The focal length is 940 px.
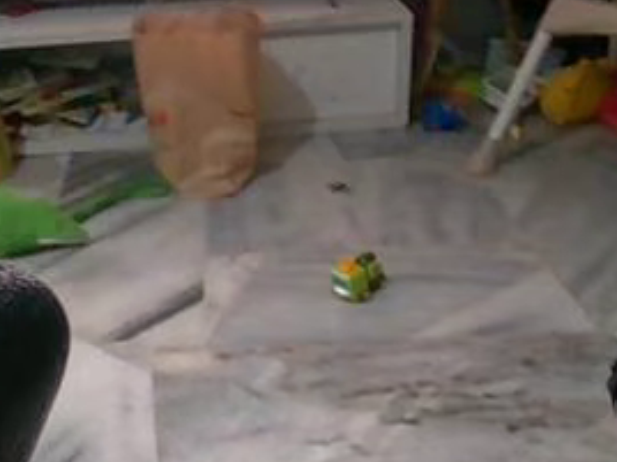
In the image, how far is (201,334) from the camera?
4.980ft

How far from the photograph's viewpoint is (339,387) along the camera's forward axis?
54.90 inches

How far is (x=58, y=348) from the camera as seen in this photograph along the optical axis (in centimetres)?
12.2

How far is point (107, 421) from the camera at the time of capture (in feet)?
4.347

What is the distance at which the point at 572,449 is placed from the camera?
127.3 centimetres

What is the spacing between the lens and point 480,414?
134.0 cm

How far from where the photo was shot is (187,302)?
1.602m

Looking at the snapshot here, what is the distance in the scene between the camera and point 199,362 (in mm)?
1454

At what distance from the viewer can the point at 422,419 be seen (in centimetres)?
133.0
